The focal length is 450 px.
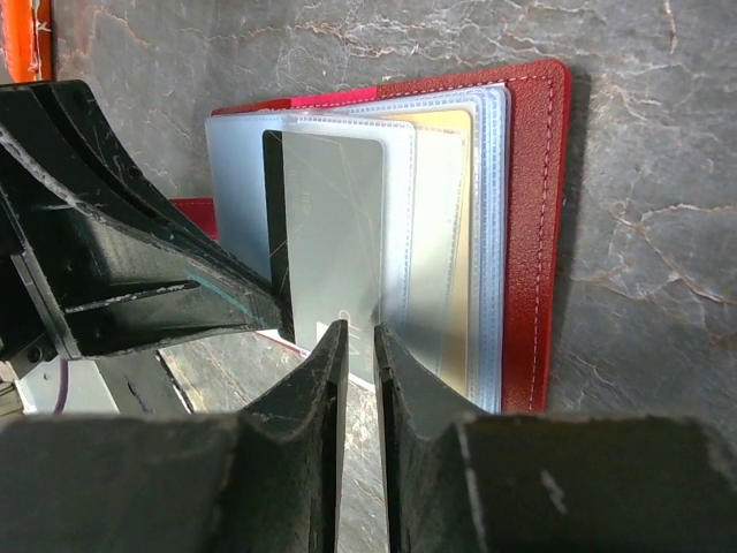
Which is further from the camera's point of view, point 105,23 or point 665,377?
point 105,23

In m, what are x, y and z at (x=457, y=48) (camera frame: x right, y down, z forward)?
(0.026, -0.064, 0.125)

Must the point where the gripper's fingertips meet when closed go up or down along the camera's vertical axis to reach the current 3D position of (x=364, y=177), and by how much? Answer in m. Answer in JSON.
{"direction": "up", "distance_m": 0.049}

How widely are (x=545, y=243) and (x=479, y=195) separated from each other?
0.021 meters

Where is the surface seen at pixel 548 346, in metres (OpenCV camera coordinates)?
(0.049, 0.018, 0.121)

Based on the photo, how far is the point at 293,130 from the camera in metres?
0.157

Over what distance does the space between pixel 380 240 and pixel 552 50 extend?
0.069 meters

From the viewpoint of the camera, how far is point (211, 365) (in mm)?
267

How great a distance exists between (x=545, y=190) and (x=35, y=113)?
163 mm

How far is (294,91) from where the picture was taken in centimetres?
17.3

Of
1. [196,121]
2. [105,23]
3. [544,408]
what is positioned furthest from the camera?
[105,23]

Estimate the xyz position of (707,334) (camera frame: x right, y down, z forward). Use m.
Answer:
(0.075, 0.012, 0.099)

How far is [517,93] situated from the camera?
109 millimetres

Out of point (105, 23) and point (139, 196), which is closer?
point (139, 196)

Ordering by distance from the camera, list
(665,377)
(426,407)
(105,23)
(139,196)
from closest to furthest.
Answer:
(426,407), (665,377), (139,196), (105,23)

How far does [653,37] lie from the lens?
95mm

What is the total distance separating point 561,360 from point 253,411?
0.279 feet

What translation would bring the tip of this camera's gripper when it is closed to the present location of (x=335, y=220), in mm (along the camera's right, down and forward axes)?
(-8, -37, 4)

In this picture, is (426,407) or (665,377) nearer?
(426,407)

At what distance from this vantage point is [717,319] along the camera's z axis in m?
0.097

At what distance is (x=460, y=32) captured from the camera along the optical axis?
124 millimetres

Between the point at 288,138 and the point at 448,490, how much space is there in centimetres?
13.9

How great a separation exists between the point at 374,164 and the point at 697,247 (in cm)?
8.4

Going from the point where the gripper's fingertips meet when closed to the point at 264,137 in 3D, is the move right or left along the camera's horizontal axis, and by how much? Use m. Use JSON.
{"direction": "left", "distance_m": 0.036}

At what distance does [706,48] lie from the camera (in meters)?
0.090

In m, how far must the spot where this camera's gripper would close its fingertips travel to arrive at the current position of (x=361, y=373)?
0.025

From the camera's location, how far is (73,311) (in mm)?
168
